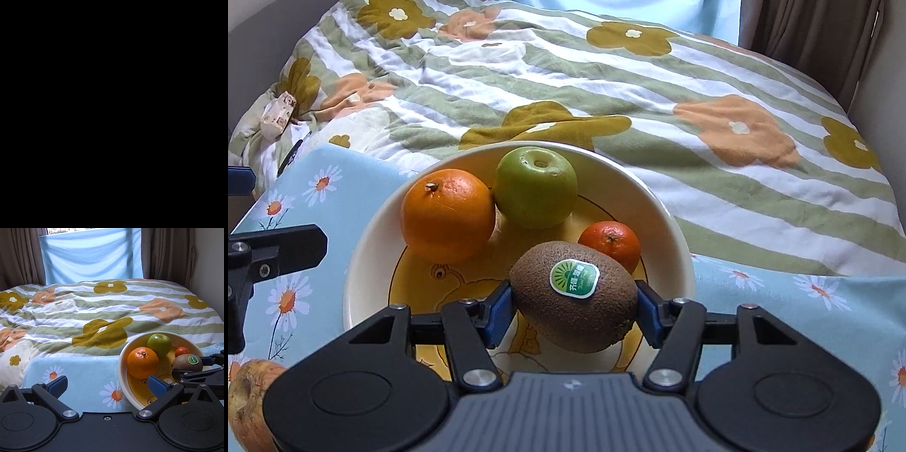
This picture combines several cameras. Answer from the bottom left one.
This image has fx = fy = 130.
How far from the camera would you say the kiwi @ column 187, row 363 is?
20.0 cm.
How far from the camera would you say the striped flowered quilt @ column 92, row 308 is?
78.9 cm.
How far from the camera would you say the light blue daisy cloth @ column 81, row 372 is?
26.0 cm.
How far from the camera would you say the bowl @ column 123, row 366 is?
23.2 cm.
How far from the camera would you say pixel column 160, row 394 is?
10.7 cm.
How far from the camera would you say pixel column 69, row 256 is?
115.2 cm.
